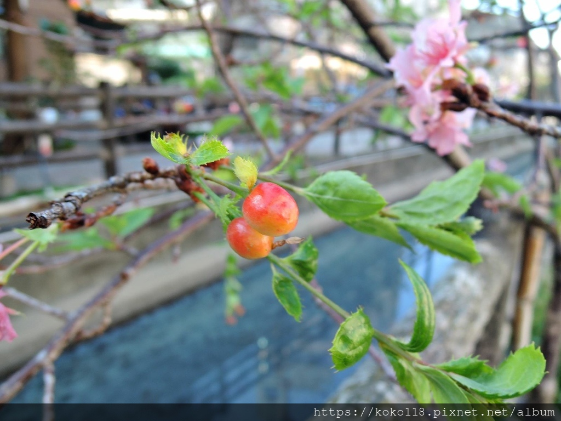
the cherry pair on stem aperture needed = 1 centimeter.
the green leaf near (442, 198) depth (from camera) = 17 centimeters.
proximity winner the thin branch near (90, 193) vs the cherry pair on stem = The cherry pair on stem.
